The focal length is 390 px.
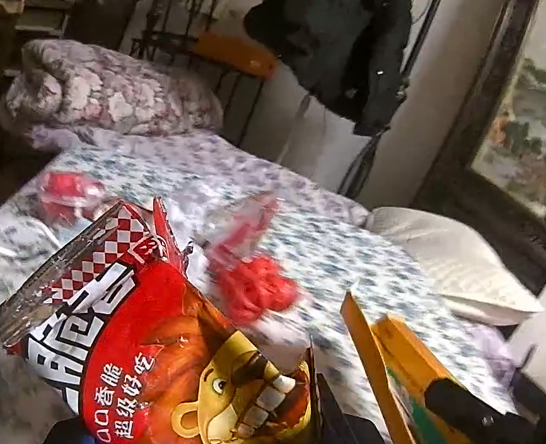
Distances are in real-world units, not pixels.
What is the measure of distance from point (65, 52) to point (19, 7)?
622 millimetres

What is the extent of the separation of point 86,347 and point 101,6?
10.958 ft

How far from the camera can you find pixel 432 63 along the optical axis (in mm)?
1388

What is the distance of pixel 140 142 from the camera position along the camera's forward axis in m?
1.18

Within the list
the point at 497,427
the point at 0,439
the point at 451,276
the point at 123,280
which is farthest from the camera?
the point at 451,276

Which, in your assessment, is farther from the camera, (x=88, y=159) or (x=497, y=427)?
(x=88, y=159)

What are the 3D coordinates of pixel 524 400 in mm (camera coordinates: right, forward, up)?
(1187, 1360, -726)

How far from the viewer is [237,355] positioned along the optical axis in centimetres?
9.4

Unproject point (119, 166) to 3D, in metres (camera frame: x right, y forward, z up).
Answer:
(-0.170, 0.411, 0.066)

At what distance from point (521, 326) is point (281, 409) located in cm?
172.9

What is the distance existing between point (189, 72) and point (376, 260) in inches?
59.96

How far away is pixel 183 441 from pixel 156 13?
2.38 metres

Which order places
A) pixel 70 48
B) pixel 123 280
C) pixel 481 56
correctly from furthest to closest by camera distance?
pixel 481 56
pixel 70 48
pixel 123 280

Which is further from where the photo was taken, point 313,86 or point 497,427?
point 313,86

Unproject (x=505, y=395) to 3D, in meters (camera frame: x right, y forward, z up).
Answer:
(0.243, 0.314, -0.159)

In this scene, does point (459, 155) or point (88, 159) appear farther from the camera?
point (459, 155)

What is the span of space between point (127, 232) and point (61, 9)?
363.6 centimetres

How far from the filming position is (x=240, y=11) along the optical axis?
196.2cm

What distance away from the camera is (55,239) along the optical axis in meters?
0.25

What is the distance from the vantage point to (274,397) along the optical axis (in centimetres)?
9.6

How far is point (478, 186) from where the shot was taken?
1.26 meters

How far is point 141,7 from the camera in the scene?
8.001 ft

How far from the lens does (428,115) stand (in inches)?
56.67
